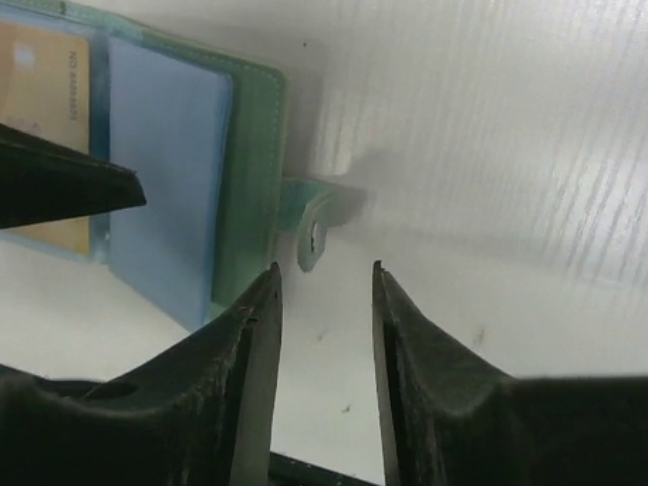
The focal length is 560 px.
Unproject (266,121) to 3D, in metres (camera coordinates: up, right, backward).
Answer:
(0.038, -0.018, -0.175)

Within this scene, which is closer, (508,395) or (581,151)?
(508,395)

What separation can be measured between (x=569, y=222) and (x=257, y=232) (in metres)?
0.106

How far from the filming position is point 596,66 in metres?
0.165

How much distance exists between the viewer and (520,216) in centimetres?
18.9

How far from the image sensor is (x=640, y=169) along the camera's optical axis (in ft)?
0.567

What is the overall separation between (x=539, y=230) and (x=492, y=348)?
5.0cm

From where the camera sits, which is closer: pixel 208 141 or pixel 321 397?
pixel 208 141

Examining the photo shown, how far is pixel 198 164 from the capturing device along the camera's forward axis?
18.4 cm

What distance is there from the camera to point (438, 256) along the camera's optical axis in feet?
0.664

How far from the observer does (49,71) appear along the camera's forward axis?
0.204 metres

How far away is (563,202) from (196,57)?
13.0 centimetres

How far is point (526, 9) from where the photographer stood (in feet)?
0.539

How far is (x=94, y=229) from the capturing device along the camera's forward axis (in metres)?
0.225

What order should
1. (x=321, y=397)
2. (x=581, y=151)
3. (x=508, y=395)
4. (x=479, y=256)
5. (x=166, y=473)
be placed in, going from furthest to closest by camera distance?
(x=321, y=397)
(x=479, y=256)
(x=581, y=151)
(x=166, y=473)
(x=508, y=395)

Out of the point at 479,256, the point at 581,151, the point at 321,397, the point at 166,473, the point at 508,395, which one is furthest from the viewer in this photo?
the point at 321,397

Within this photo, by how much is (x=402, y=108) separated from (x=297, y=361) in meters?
0.114

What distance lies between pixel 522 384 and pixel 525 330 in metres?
0.182

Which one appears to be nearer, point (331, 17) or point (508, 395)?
point (508, 395)

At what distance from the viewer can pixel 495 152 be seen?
0.183 meters

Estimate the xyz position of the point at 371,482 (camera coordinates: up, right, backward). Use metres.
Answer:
(-0.106, 0.021, -0.252)

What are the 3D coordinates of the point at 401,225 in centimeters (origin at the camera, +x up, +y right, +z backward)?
(0.7, 2.8, -20.2)

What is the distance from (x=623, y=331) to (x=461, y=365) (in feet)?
0.457
